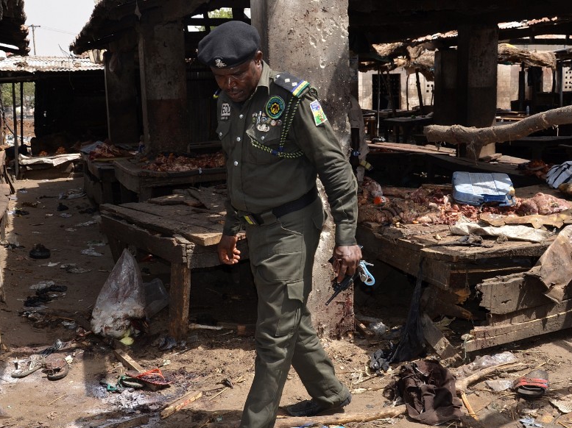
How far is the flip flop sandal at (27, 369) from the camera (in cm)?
471.9
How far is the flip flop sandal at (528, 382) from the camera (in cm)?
411.7
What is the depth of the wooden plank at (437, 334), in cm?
466.4
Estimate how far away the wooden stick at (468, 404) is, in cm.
399.8
